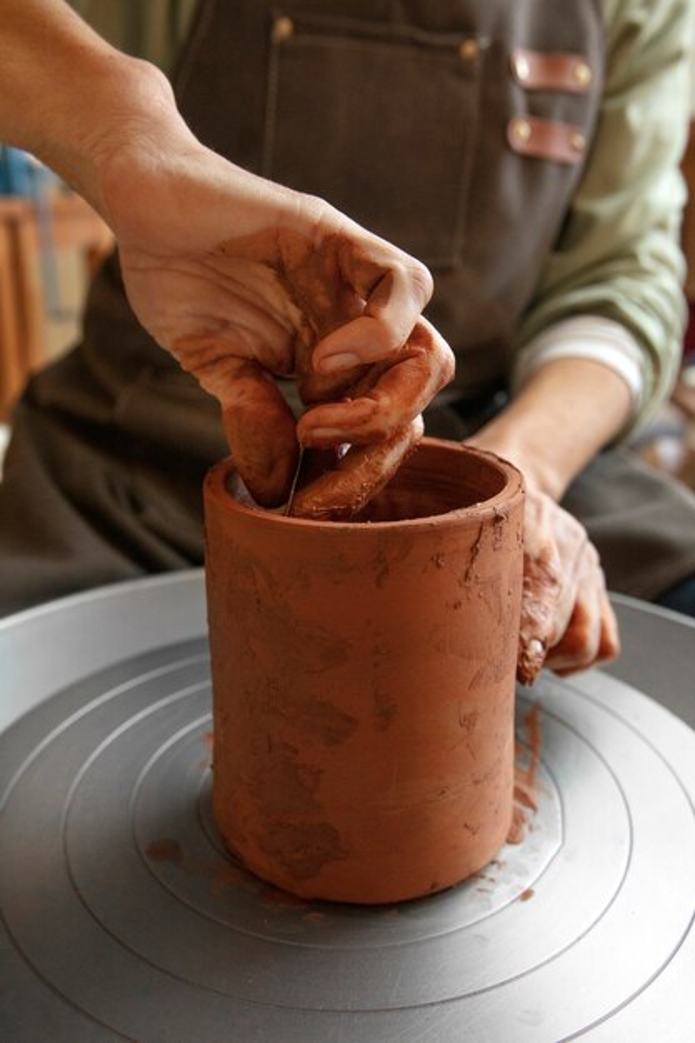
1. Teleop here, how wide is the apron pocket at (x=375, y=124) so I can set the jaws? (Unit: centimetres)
14.7cm or so.
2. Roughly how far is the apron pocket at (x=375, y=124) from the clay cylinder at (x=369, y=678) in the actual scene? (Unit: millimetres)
roughly 385mm
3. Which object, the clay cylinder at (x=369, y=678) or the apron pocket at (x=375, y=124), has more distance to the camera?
The apron pocket lies farther out.
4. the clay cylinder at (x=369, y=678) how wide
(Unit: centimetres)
Close to 10.2cm.
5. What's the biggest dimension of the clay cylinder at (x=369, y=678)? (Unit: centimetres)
My estimate is 15.8cm.
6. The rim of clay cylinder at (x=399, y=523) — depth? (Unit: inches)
It's about 20.2in away.
